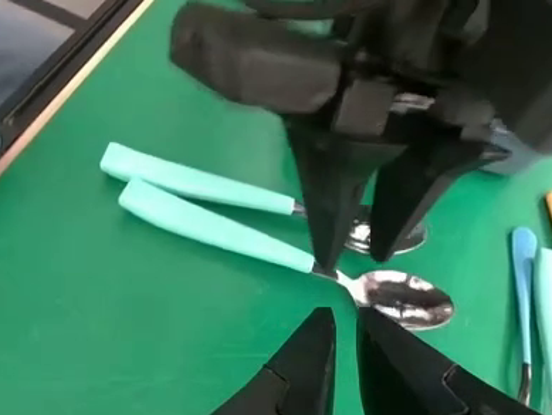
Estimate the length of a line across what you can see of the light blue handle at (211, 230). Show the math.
Actual span ≈ 10.7 cm
Opposite edges: (123, 192), (308, 272)
Apparent span = √((308 − 123)² + (272 − 192)²) = 202 px
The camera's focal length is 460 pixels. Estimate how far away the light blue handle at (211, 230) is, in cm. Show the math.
Depth = focal length × actual span / apparent span = 460 × 10.7 / 202 = 24.4 cm
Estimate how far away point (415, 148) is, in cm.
21.3
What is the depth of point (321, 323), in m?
0.095
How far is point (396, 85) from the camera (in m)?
0.155
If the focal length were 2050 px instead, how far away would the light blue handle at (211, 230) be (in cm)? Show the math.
Depth = focal length × actual span / apparent span = 2050 × 10.7 / 202 = 108.6 cm
